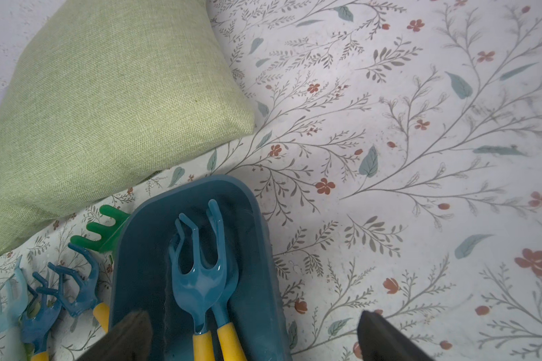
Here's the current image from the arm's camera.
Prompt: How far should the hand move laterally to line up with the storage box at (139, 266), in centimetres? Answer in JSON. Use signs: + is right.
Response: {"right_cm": -12.9}

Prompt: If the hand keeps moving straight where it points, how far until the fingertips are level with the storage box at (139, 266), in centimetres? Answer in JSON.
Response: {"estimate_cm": 13.0}

